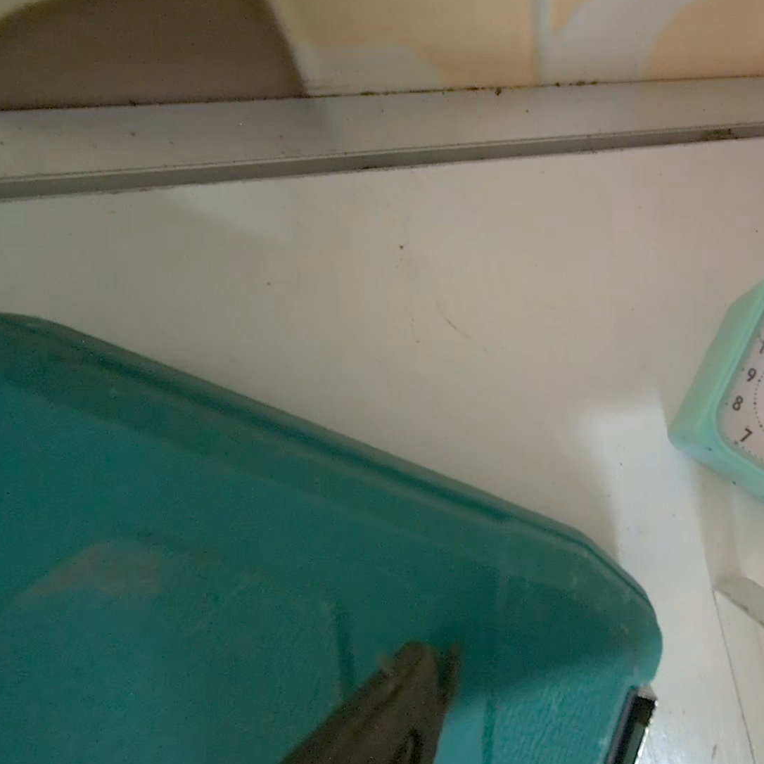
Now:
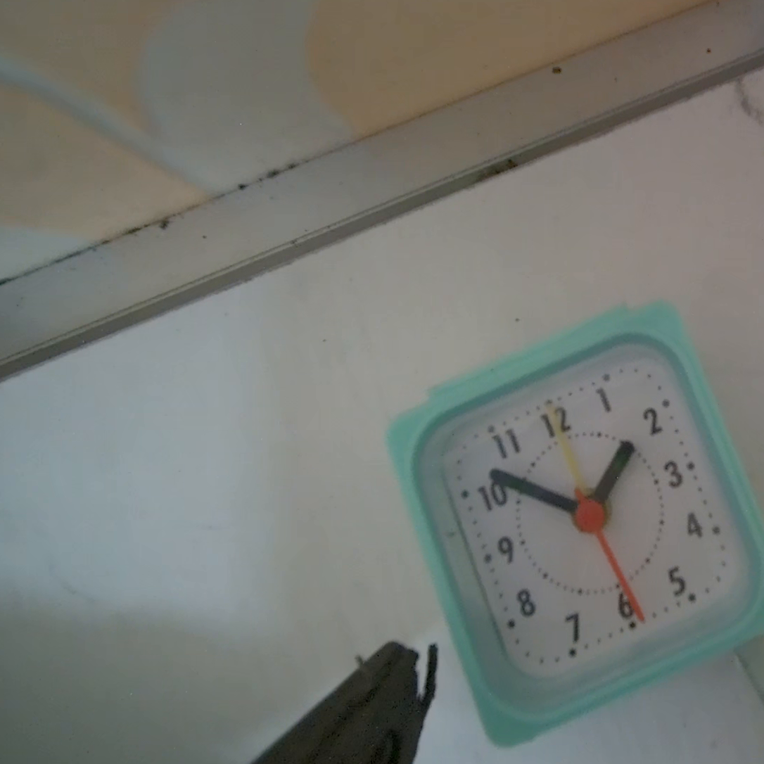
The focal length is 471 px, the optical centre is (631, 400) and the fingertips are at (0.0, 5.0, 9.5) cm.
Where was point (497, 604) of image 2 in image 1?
[732, 389]
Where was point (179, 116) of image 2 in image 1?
[578, 28]
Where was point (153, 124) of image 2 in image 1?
[557, 28]
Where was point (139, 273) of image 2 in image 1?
[475, 121]
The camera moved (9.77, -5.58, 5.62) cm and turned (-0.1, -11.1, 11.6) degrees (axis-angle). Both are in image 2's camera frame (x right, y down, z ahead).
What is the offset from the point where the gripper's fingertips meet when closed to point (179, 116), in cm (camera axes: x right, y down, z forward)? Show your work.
Same point in image 1: (578, 28)
Lens distortion: small
Without the rotation = (578, 28) rotated by (0.1, 11.1, -11.6) degrees = (596, 42)
Disparity in x = 596 - 179 = 417 px
Pixels from centre = 596 - 631 = -35 px
Depth = (focal length · move right - pixels from centre · move ahead) / disparity = (471 · 9.77 - (-35) · 5.62) / 417 = (4601.67 - (-196.7)) / 417 = 4798.37 / 417 = 11.5 cm
Right of the camera ≈ -11.1 cm
Down from the camera ≈ -6.5 cm
From the fingertips = (right, down, depth) - fingertips = (-11.1, -6.5, 11.5) - (0.0, 5.0, 9.5) = (-11.1, -11.5, 2.0) cm
If I closed now, would that point be between the fingertips? no
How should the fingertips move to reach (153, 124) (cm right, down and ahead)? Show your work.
Same point in image 1: (557, 28)
Lens distortion: small
Without the rotation = (557, 28) rotated by (0.1, 11.1, -11.6) degrees = (577, 49)
Disparity in x = 577 - 153 = 424 px
Pixels from centre = 577 - 631 = -54 px
Depth = (focal length · move right - pixels from centre · move ahead) / disparity = (471 · 9.77 - (-54) · 5.62) / 424 = (4601.67 - (-303.48)) / 424 = 4905.15 / 424 = 11.6 cm
Right of the camera ≈ -11.8 cm
Down from the camera ≈ -6.4 cm
From the fingertips = (right, down, depth) - fingertips = (-11.8, -6.4, 11.6) - (0.0, 5.0, 9.5) = (-11.8, -11.4, 2.1) cm
If I closed now, would that point be between the fingertips? no
